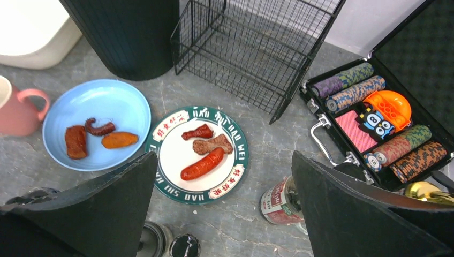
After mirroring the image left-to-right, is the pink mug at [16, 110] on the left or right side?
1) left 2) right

2

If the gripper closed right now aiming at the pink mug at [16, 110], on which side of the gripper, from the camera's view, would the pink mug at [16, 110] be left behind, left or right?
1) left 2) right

1

